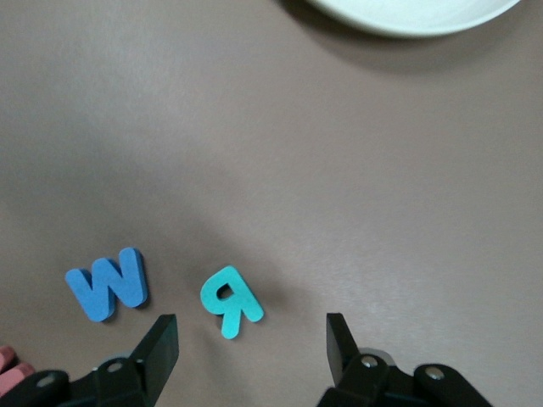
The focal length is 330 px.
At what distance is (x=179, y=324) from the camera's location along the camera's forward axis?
0.18 meters

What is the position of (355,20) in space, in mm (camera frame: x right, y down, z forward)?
(45, -101, 179)

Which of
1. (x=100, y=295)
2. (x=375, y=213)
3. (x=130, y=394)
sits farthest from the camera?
(x=375, y=213)

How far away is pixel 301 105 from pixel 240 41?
0.05m

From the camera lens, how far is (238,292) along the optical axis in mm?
182

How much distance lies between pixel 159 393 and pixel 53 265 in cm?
10.3

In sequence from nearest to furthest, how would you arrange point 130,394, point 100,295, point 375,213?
point 130,394 → point 100,295 → point 375,213

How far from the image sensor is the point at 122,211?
0.19 m

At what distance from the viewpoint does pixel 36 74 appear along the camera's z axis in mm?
189

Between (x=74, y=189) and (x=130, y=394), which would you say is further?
(x=74, y=189)

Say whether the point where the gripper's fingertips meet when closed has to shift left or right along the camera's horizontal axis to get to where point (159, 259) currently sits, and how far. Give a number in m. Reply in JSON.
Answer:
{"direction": "left", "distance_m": 0.054}

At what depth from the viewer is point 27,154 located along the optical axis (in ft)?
0.61

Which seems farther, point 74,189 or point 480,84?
point 480,84

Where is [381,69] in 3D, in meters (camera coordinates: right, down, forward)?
(0.068, -0.085, 0.206)

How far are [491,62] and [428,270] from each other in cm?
14.4

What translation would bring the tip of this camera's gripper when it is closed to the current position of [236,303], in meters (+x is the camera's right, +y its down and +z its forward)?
(-0.010, -0.005, 0.018)

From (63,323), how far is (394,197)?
0.20 meters

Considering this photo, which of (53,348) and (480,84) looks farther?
(480,84)

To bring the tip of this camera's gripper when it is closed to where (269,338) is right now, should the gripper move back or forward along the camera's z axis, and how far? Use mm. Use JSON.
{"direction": "forward", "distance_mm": 24}

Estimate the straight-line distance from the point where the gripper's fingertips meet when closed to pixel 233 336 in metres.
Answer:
0.02

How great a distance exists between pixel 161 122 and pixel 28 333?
0.14 metres

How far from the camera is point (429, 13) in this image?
0.20 metres

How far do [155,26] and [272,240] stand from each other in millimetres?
147

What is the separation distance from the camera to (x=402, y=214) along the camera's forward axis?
7.88 inches

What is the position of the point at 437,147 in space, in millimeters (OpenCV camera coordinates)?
(103, -36, 206)

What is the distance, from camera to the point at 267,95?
0.653ft

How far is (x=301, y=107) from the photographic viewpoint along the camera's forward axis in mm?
200
